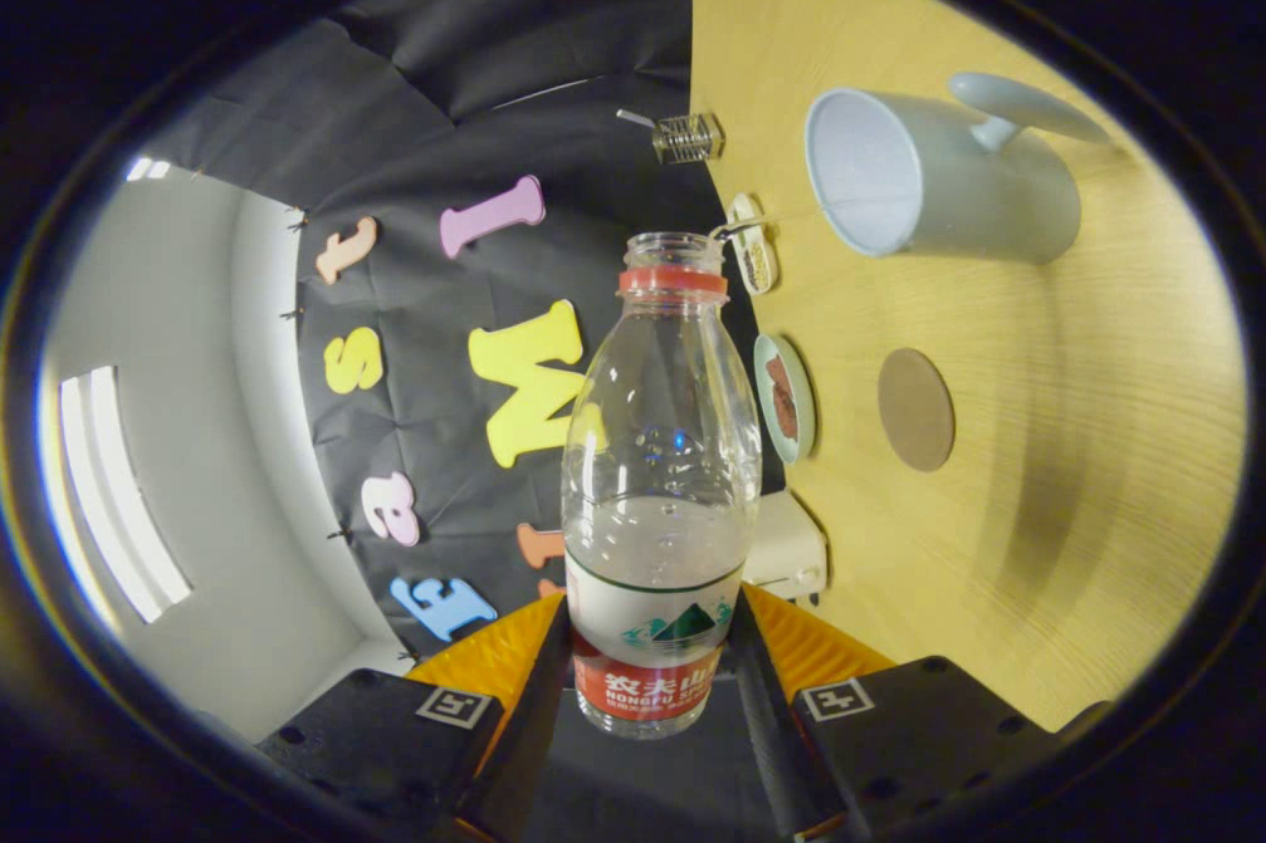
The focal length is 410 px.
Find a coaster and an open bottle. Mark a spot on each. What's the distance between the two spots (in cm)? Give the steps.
Coaster: pixel (915, 408), depth ≈ 26.3 cm
Open bottle: pixel (655, 491), depth ≈ 9.4 cm
Difference across the image ≈ 20.5 cm
Depth difference = 26.3 - 9.4 = 16.9 cm
Straight-line distance = sqrt(difference across the image^2 + depth difference^2) = sqrt(20.5^2 + 16.9^2) = 26.6 cm
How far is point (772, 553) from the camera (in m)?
0.498
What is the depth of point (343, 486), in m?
1.082
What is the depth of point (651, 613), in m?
0.098
